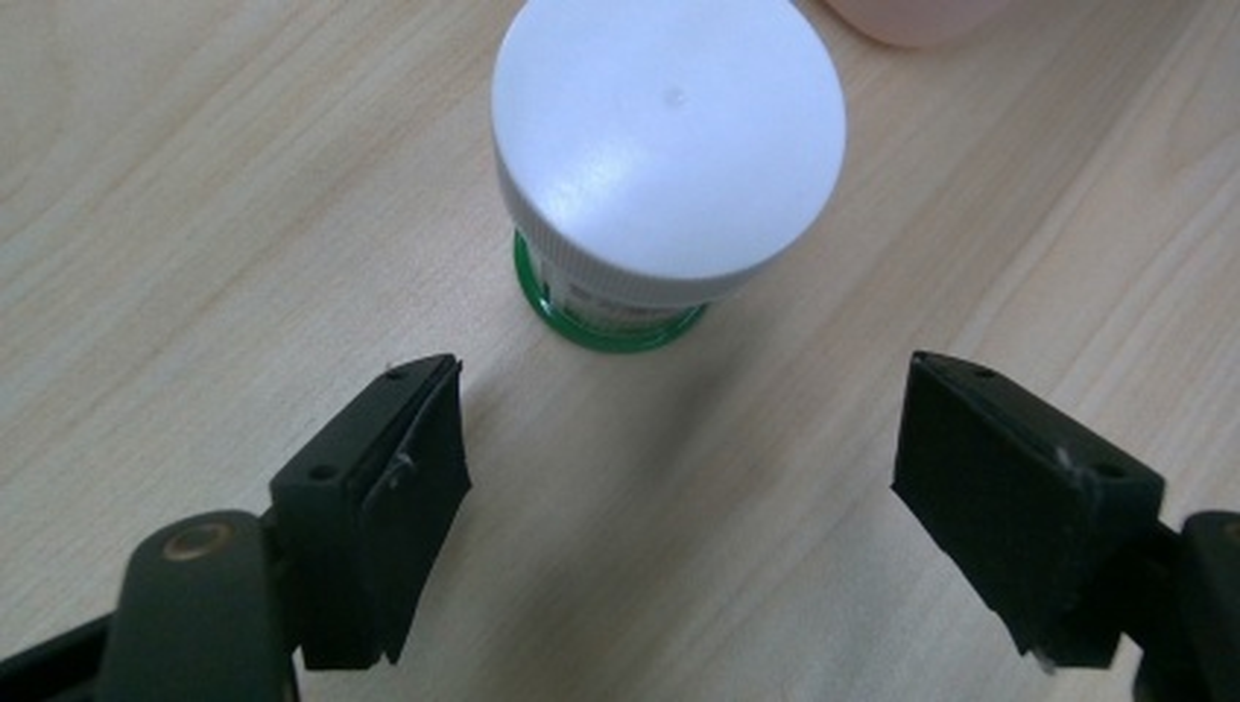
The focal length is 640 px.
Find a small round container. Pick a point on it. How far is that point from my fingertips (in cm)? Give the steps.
Where the fingertips would meet: at (674, 393), depth ≈ 11.4 cm
Small round container: at (668, 100), depth ≈ 7.1 cm
Ahead = object depth - fingertip depth = 7.1 - 11.4 = -4.3 cm
Right of the fingertips ≈ -0.4 cm
Down from the fingertips ≈ -3.5 cm
Straight-line distance = √(ahead² + right² + down²) = √((-4.3)² + (-0.4)² + (-3.5)²) = 5.6 cm
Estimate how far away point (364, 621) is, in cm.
6.5
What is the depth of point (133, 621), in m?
0.052
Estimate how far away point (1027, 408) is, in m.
0.078
